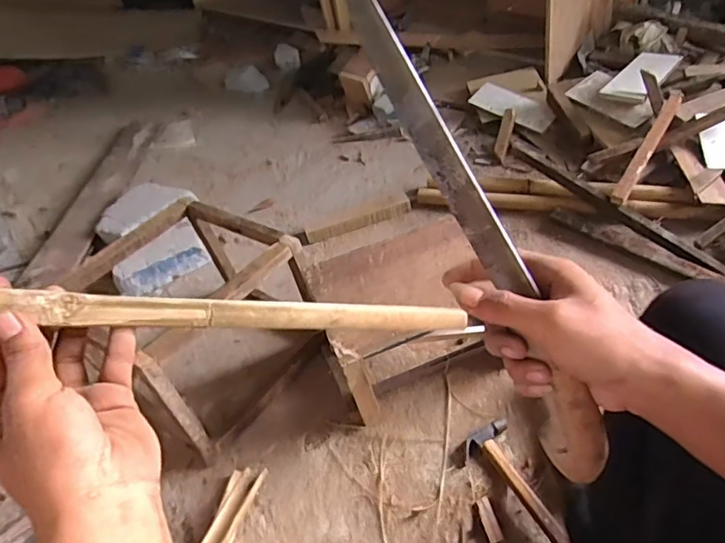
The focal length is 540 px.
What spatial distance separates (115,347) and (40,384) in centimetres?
5.5

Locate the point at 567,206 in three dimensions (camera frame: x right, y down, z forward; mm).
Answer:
(482, -151, 1203)

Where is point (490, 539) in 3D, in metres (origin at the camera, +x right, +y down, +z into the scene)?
(0.200, 0.414, 0.812)

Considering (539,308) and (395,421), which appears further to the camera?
(395,421)

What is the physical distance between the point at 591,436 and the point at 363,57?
5.410ft

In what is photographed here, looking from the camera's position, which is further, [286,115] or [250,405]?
[286,115]

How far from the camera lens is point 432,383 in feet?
3.276

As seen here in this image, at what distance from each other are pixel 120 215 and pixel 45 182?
51.1cm

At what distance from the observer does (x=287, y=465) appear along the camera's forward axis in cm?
96.1

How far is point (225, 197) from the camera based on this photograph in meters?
1.602

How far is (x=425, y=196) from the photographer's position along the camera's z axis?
1.343 meters

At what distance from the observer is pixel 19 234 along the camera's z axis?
5.302ft

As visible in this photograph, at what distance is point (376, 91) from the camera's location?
1716 mm

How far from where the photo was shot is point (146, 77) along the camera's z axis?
228.2 cm

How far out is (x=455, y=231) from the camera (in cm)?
97.5

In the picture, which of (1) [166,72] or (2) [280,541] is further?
(1) [166,72]

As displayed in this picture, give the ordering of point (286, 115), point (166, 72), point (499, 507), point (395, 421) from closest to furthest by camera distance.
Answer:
point (499, 507) → point (395, 421) → point (286, 115) → point (166, 72)

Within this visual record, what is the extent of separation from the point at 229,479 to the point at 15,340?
2.267 feet

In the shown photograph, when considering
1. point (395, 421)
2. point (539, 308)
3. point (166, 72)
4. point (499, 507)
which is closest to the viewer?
point (539, 308)

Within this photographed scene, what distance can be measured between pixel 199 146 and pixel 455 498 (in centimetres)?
137.4

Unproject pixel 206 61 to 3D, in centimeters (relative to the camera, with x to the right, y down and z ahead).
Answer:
(-60.0, -83.9, 228.6)

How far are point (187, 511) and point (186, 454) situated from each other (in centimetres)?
9.8

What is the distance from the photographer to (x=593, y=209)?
1.166 m
